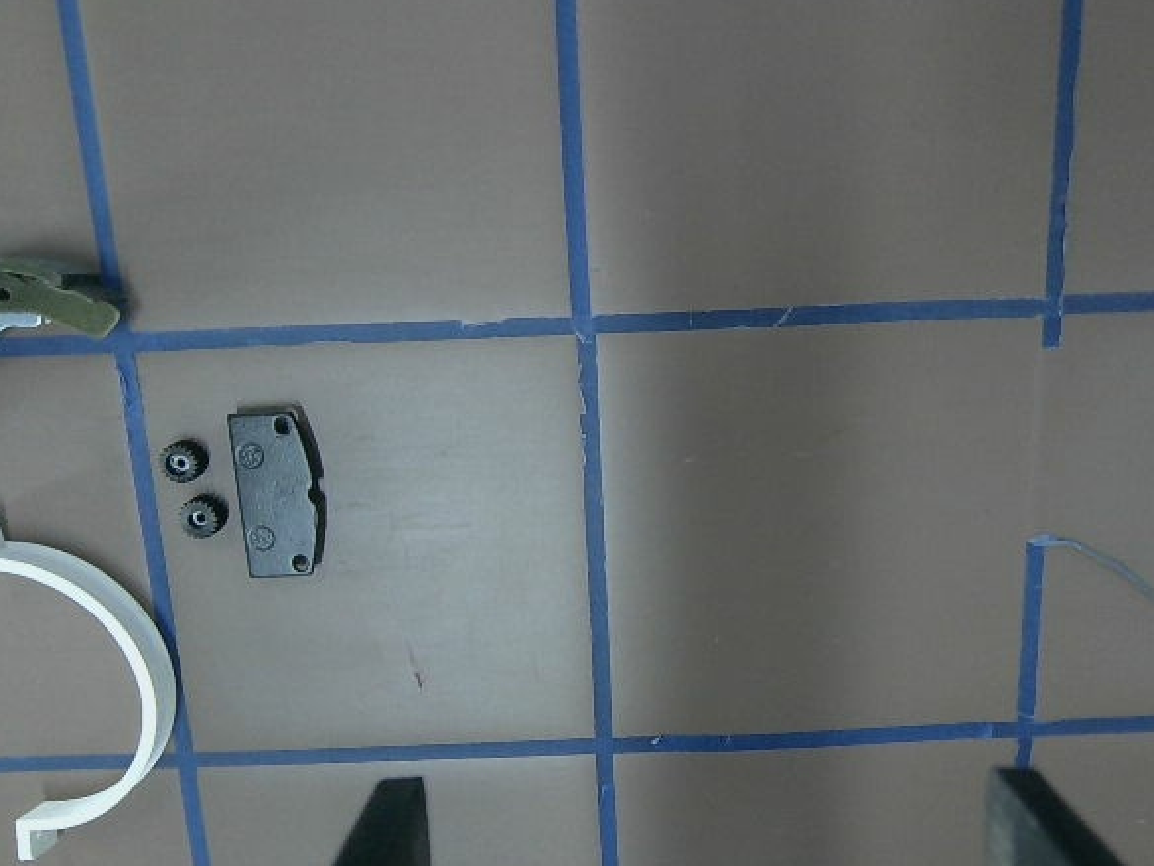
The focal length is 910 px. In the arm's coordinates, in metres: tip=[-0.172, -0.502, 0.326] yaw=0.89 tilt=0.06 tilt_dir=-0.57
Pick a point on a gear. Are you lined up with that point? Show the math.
Gear: at (204, 511)
Spot straight below the gripper: (652, 466)
Error right in the picture ≈ -0.237 m
Error up in the picture ≈ -0.018 m
Picture right, in the arm's axes = (cos(yaw), sin(yaw)) = (cos(0.89), sin(0.89)) = (0.629, 0.777)
Picture up, in the arm's axes = (-sin(yaw), cos(yaw)) = (-0.777, 0.629)
Move = error right × picture right + error up × picture up = -0.237 × (0.629, 0.777) + (-0.018) × (-0.777, 0.629) = (-0.135, -0.195) m
Goal = tip + move = (-0.172, -0.502) + (-0.135, -0.195) = (-0.307, -0.697) m
Length of the move = √((-0.135)² + (-0.195)²) = 0.237 m
Lined up (within 0.02 m)? 0.237 ≥ 0.02, so no
